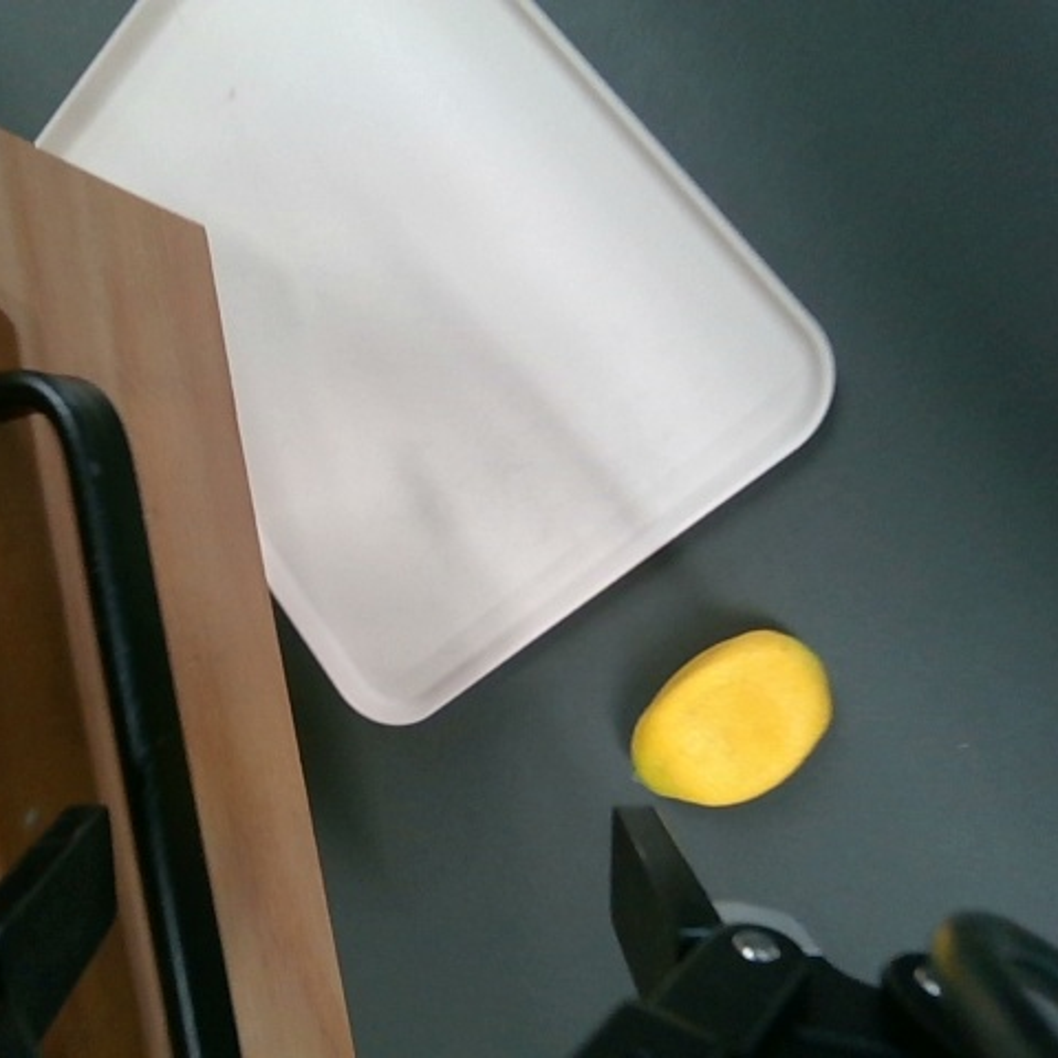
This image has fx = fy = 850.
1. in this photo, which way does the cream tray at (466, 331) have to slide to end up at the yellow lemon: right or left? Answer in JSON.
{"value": "right"}
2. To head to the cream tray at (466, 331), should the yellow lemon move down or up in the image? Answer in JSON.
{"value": "up"}
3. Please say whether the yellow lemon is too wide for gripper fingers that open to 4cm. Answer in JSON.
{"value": true}
